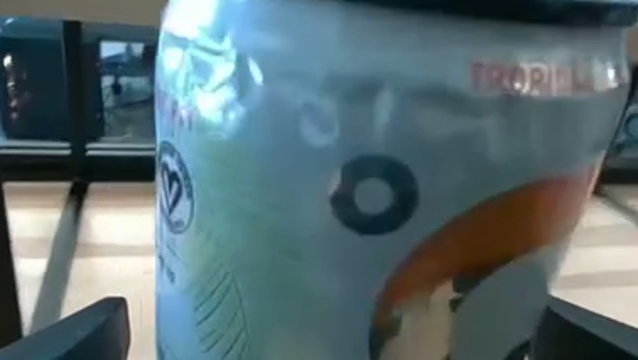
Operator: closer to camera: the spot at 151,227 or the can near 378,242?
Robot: the can near 378,242
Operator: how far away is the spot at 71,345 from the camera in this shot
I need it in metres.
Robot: 0.078 m
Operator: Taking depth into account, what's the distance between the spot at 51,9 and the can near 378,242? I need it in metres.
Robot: 0.119 m
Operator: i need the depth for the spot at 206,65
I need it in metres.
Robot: 0.055 m
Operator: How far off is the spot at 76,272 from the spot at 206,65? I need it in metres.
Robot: 0.245 m
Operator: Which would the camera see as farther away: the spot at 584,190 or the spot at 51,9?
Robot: the spot at 51,9
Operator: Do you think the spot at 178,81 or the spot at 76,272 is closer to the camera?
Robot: the spot at 178,81
